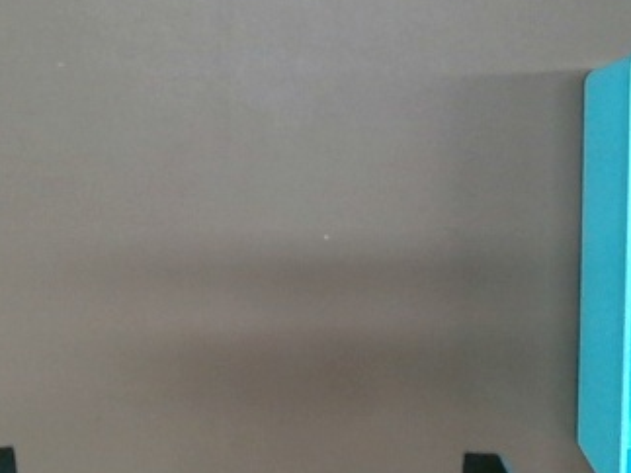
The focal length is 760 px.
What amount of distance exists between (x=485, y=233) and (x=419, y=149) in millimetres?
83

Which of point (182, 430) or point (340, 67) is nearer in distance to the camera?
point (340, 67)

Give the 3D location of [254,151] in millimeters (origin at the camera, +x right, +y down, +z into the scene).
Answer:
(-46, -65, 572)

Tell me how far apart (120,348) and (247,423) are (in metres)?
0.116

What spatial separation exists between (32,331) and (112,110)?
0.184 metres

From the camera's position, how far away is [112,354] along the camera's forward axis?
0.593m

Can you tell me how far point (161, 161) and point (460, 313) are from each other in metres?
0.259

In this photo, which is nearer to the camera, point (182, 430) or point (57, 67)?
point (57, 67)

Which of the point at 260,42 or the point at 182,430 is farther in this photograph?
the point at 182,430

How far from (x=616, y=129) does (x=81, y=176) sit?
388 millimetres

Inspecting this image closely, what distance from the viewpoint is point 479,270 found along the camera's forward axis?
592 mm

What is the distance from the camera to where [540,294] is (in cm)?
59.7

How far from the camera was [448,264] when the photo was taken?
591 millimetres

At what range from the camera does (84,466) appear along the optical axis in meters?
0.606

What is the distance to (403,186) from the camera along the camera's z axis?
58.0 cm

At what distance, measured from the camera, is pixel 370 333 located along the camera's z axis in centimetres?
59.7

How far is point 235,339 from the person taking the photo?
23.39 inches

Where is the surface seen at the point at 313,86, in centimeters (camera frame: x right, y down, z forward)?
(-0.2, -11.3, 56.6)

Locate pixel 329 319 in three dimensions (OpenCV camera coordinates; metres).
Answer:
(0.010, 0.064, 0.594)

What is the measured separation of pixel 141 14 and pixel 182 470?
1.169 ft

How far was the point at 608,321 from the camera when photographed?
0.540 metres
